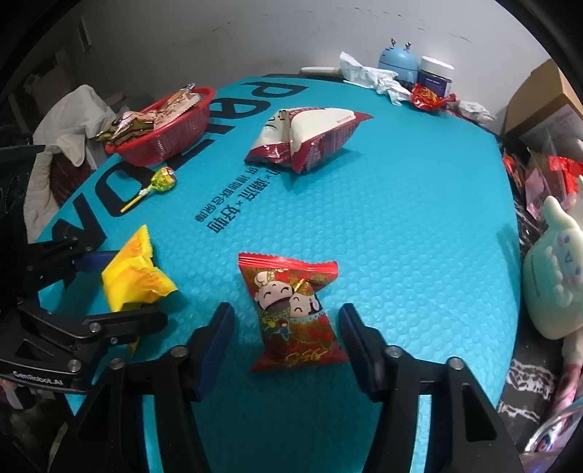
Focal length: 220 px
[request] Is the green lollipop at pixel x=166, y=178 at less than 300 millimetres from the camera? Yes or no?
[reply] Yes
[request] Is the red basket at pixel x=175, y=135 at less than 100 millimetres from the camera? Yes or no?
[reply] No
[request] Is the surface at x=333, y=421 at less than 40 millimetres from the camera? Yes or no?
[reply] No
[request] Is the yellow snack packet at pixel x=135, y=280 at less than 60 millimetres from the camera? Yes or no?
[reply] No
